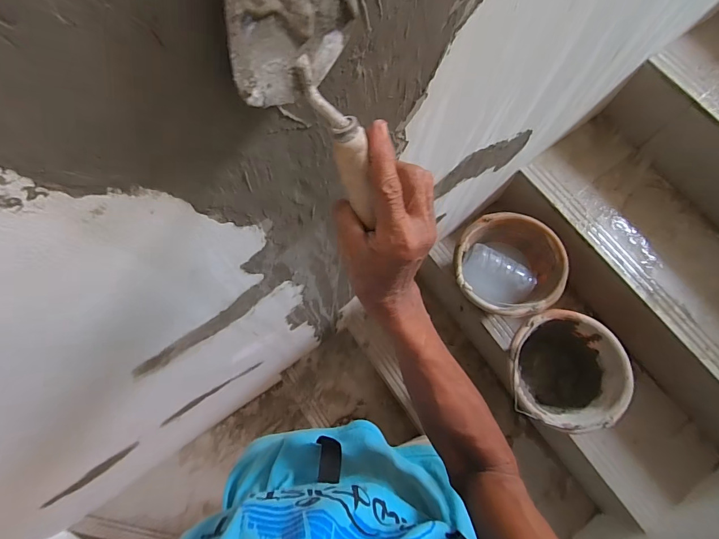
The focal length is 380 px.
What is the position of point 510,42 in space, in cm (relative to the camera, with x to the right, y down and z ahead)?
(15.8, -23.6, 39.9)

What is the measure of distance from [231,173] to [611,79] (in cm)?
81.9

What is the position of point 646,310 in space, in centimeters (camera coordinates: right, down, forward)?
(63.9, 9.1, 85.3)

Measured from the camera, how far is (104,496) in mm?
1266

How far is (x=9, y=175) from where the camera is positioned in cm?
20.2

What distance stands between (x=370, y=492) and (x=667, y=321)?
2.638ft

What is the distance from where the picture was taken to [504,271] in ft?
2.992

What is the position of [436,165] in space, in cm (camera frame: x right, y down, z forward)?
(11.3, -15.3, 56.5)

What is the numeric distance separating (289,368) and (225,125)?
1.140m

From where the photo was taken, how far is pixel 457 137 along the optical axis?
1.730 feet

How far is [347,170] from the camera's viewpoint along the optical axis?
0.277 metres

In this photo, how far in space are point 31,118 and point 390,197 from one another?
0.203m

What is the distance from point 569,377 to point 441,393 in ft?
2.383

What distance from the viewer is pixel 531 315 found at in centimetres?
84.8

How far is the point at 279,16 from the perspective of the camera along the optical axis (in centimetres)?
20.3

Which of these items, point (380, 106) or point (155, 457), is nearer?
point (380, 106)

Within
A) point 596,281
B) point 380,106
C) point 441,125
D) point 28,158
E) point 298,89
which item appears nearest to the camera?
point 28,158

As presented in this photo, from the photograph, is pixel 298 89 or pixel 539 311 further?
pixel 539 311

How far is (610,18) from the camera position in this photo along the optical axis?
0.510 m

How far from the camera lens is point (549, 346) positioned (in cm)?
94.8

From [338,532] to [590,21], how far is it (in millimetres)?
622

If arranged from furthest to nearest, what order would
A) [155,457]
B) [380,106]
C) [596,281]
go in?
[155,457] > [596,281] > [380,106]

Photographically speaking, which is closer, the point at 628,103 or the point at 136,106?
the point at 136,106
